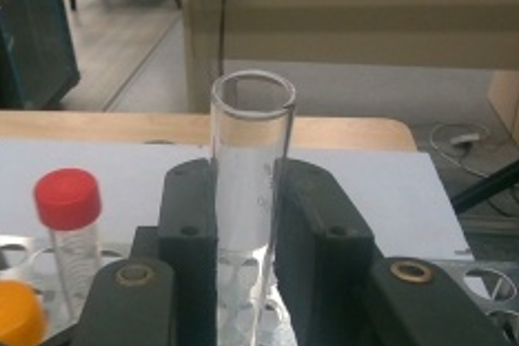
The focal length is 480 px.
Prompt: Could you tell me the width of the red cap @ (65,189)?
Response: The red cap @ (65,189): about 2.0 centimeters.

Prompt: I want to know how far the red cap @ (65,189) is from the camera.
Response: About 15.5 centimeters.

